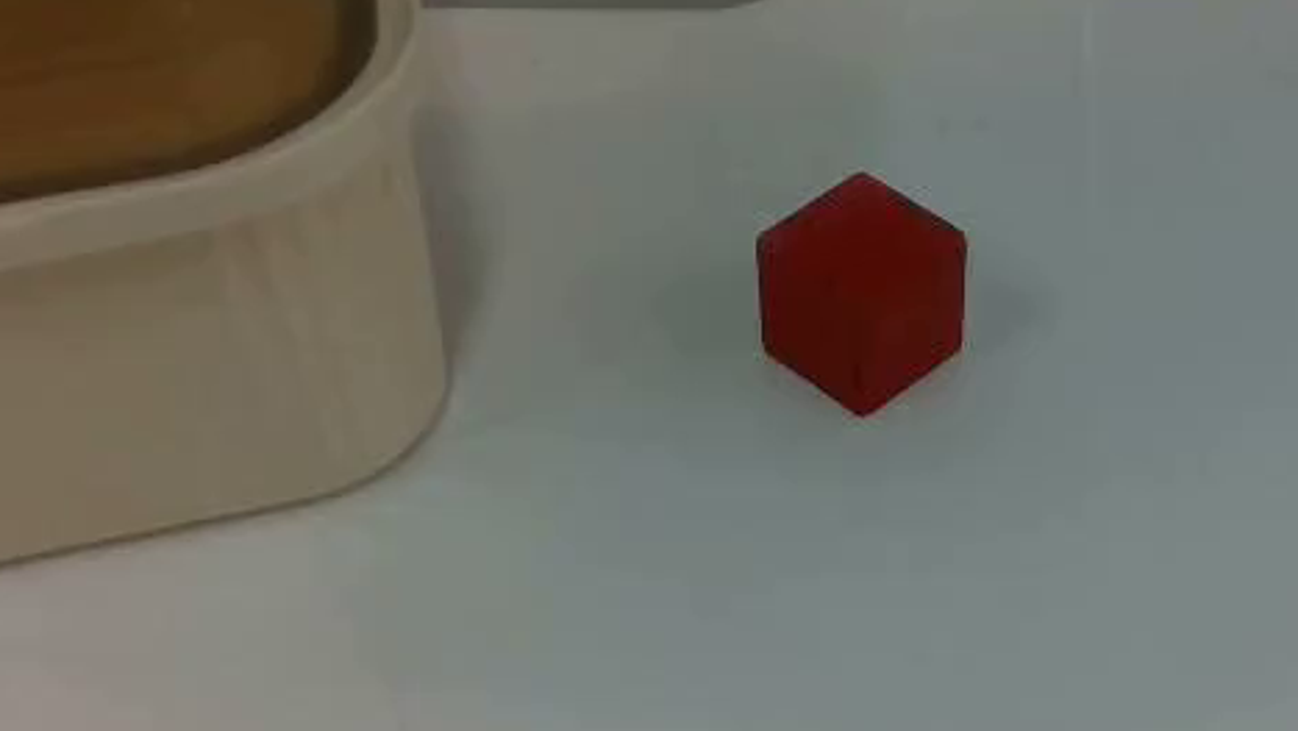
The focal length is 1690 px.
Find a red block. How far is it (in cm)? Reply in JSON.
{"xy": [863, 293], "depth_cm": 52.4}
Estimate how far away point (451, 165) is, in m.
0.647
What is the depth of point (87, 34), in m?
0.405
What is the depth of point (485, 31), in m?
0.711
